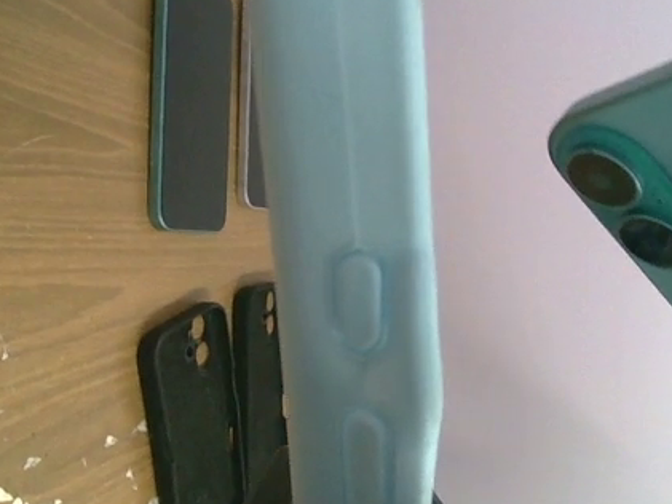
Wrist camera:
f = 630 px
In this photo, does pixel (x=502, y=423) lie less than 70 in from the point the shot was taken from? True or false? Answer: true
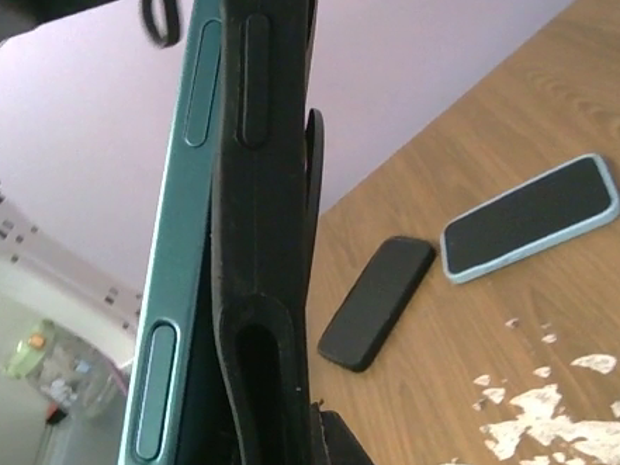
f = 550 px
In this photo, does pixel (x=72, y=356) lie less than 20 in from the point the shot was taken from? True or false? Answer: false
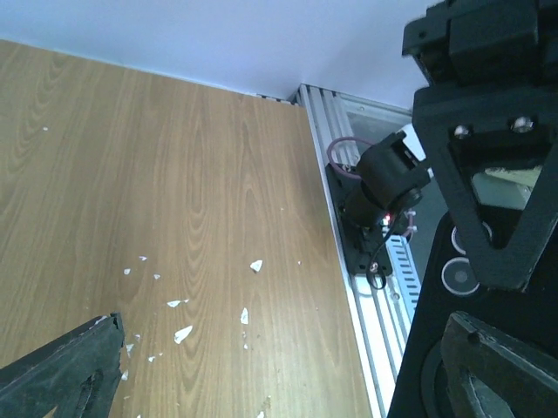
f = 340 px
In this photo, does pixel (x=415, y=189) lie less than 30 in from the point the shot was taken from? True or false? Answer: true
